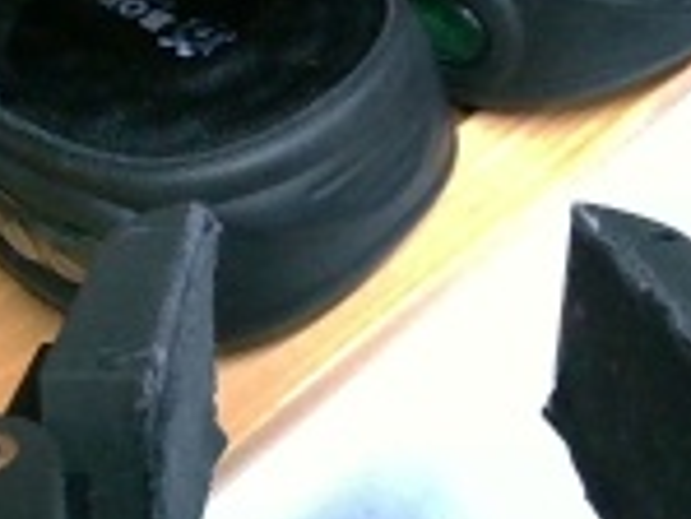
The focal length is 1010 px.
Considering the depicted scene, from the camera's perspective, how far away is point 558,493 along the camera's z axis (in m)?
0.147

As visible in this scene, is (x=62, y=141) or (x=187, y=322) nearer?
(x=187, y=322)

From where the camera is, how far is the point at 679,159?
0.184 m

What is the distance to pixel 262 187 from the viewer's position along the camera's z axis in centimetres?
13.3

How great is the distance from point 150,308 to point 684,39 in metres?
0.123

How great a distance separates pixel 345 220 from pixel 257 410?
3.0 cm

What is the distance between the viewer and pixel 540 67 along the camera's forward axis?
6.51 inches

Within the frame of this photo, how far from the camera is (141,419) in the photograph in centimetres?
7.1

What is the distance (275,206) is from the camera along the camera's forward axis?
13.5 centimetres

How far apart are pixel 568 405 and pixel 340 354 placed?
55mm

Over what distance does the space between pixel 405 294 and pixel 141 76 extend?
2.04 inches

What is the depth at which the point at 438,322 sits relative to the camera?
0.537 feet

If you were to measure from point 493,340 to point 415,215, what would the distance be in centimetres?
2.5

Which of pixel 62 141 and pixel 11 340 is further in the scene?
pixel 11 340

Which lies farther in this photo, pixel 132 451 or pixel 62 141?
pixel 62 141

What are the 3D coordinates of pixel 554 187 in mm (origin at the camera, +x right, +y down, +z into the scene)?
(35, -12, 173)

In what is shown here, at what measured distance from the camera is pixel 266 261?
13.8 centimetres

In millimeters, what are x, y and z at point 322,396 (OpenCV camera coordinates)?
(-4, 21, 155)

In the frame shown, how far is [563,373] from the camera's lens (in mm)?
101

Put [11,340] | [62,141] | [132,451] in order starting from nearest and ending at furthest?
[132,451]
[62,141]
[11,340]

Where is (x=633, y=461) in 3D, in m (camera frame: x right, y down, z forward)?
(0.024, 0.017, 0.086)

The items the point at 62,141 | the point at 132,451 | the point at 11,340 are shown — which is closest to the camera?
the point at 132,451
